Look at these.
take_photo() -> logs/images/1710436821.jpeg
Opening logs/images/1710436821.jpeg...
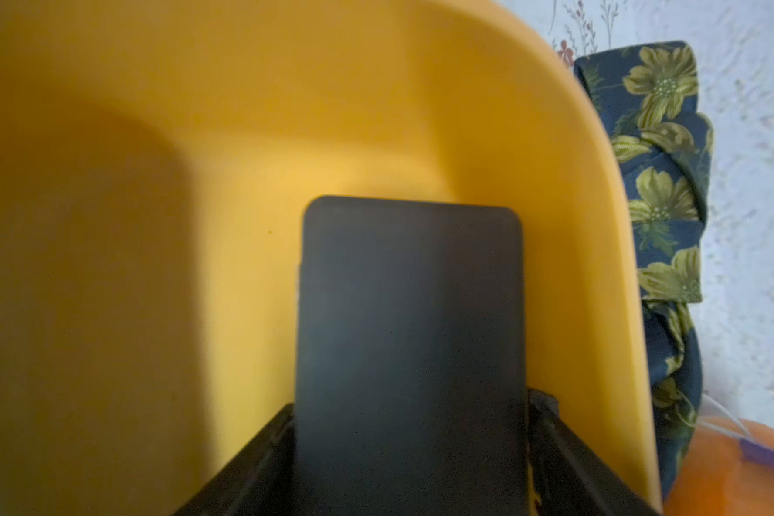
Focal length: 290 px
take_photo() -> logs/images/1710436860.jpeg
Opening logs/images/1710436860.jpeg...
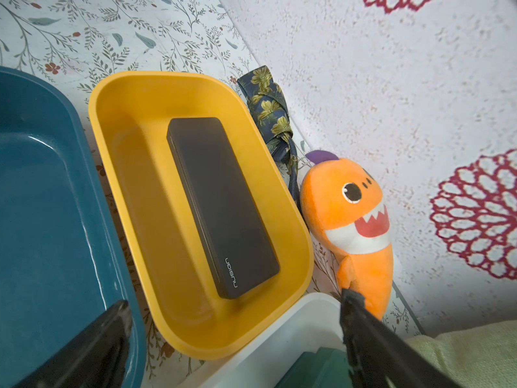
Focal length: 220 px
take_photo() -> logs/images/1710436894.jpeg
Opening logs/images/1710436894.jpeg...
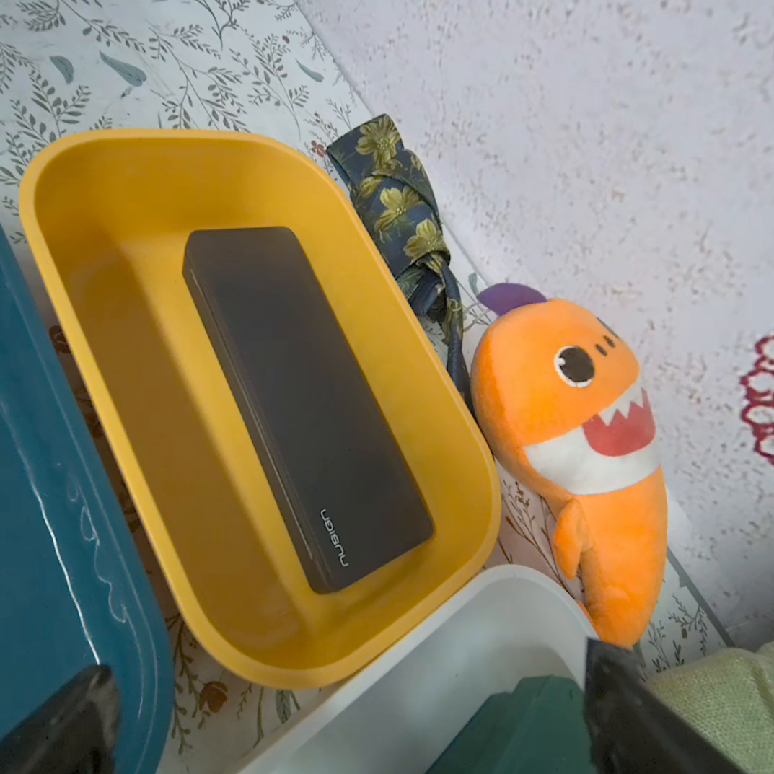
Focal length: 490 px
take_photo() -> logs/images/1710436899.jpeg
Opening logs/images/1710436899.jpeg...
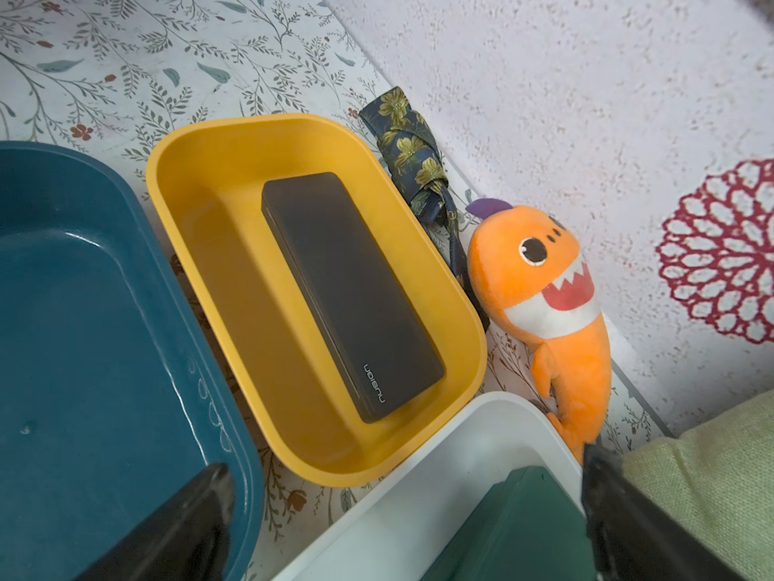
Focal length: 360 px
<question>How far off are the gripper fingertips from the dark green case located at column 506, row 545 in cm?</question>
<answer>17</answer>
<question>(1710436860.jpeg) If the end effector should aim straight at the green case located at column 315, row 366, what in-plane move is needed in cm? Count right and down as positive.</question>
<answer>7, 15</answer>
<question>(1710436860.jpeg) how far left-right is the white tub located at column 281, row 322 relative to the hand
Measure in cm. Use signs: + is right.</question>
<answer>4</answer>
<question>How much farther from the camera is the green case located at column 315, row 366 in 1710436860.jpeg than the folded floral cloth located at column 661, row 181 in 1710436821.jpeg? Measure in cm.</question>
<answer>7</answer>
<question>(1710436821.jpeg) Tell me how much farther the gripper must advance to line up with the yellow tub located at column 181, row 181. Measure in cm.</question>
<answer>2</answer>
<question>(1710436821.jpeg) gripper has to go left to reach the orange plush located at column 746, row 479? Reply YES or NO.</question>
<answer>NO</answer>
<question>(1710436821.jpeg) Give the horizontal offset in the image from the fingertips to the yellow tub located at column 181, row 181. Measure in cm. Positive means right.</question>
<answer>-7</answer>
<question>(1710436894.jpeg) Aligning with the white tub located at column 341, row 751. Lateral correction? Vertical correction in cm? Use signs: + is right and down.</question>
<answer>-1, 14</answer>
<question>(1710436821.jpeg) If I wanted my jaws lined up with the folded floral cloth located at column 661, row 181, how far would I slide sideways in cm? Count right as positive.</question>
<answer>12</answer>
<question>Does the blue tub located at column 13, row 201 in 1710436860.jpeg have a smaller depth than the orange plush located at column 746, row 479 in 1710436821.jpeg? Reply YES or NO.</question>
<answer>NO</answer>
